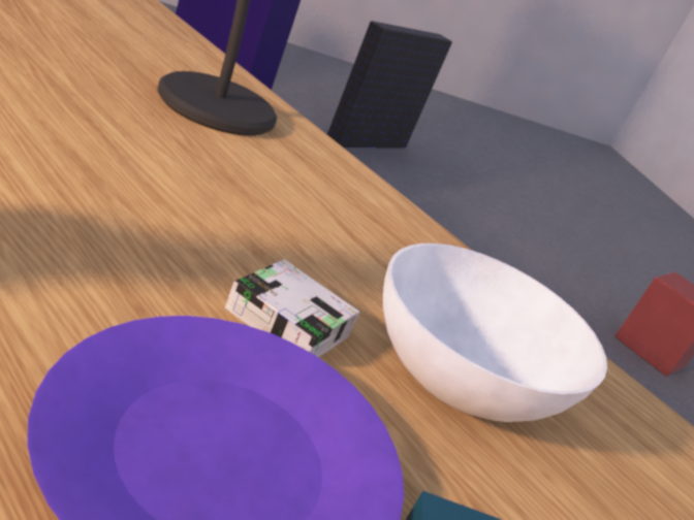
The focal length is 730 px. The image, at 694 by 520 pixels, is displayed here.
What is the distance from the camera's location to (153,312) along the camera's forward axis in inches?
21.62

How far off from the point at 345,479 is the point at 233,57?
609 millimetres

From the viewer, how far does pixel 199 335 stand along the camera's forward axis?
0.520 meters

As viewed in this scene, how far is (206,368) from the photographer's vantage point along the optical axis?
0.507 metres

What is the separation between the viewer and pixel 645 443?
2.118ft

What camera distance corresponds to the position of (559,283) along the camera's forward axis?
2.464 meters

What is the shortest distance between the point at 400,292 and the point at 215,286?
0.159 meters

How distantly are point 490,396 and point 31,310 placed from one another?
327 millimetres

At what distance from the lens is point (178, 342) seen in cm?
50.8

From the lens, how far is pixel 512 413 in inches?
20.91

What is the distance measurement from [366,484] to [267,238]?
30.9 cm

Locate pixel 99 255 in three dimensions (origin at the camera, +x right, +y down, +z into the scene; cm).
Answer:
(-19.9, -0.4, 58.5)

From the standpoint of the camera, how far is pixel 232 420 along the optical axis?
478 millimetres

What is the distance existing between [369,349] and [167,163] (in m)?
0.312

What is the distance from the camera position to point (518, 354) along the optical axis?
65.8cm

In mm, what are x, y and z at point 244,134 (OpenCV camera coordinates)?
(-127, -155, 900)

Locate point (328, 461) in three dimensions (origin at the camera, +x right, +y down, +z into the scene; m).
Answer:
(-0.012, 0.132, 0.476)

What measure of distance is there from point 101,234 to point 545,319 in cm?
39.6
